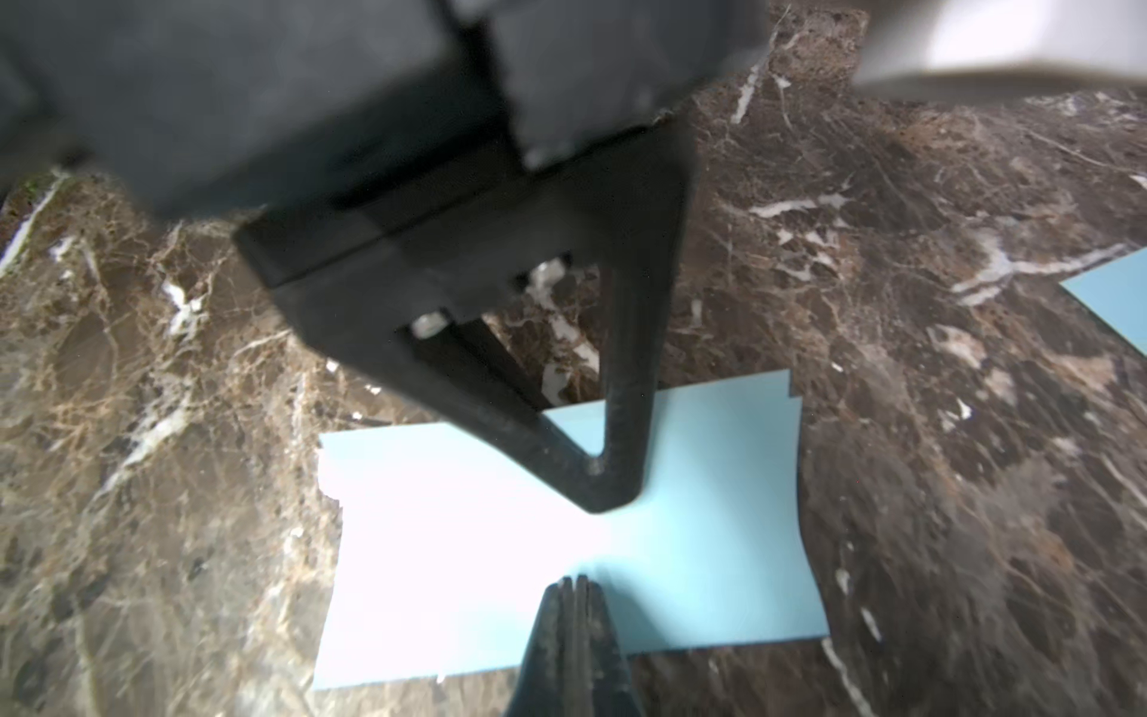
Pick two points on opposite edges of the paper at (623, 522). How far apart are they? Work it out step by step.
Real size ≈ 12.3 cm
Edge pixels: (339, 552), (796, 504)
Apparent size = sqrt((796 - 339)^2 + (552 - 504)^2) = 460 px
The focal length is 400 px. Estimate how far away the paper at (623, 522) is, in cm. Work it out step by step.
Distance = focal length * real size / apparent size = 400 * 12.3 / 460 = 10.7 cm
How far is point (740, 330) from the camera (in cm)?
13.5
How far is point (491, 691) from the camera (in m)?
0.093
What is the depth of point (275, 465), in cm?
11.9
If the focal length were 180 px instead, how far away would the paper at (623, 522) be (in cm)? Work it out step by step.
Distance = focal length * real size / apparent size = 180 * 12.3 / 460 = 4.8 cm
